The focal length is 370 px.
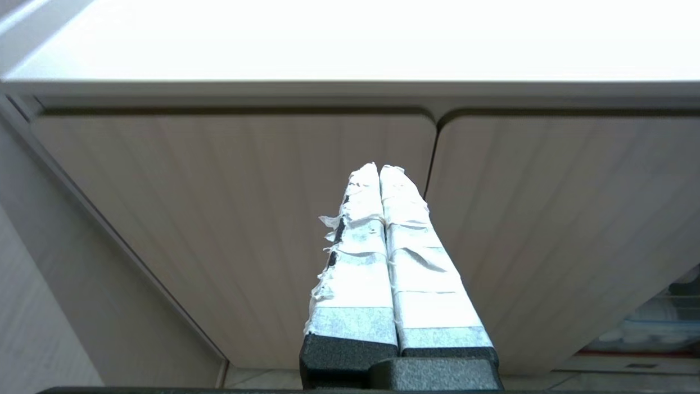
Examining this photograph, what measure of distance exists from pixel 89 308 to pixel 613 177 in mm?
688

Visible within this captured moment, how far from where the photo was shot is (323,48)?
338 mm

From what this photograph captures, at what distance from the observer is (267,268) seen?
557 mm

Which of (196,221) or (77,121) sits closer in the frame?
(77,121)

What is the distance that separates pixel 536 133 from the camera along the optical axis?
0.35m

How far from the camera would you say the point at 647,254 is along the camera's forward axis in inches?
20.04

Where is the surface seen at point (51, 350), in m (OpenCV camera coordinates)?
(-0.373, 0.192, 0.452)

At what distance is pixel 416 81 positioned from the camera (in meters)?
0.31

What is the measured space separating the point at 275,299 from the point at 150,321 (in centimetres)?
25.1

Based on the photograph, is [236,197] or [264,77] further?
[236,197]

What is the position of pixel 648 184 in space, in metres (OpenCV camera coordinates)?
(0.326, -0.014, 0.399)

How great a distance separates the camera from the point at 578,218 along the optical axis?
448 mm

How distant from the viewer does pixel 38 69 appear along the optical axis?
13.05 inches

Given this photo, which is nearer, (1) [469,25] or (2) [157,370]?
(1) [469,25]

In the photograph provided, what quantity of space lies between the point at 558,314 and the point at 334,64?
61.8 cm

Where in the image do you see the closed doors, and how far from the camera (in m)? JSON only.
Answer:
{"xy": [240, 218], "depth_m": 0.463}

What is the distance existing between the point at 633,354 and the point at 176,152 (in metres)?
1.15

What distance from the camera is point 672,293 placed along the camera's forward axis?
2.963ft
